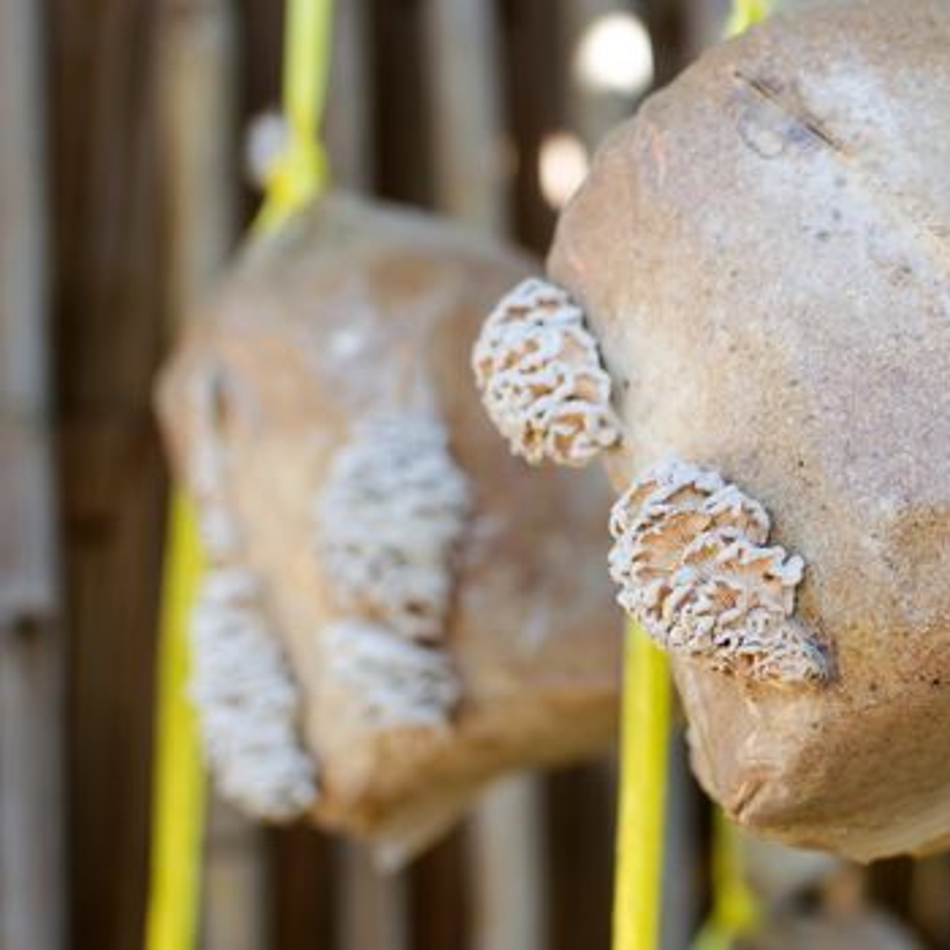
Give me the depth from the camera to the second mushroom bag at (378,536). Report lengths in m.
0.763
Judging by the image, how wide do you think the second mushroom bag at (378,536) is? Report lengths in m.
0.107
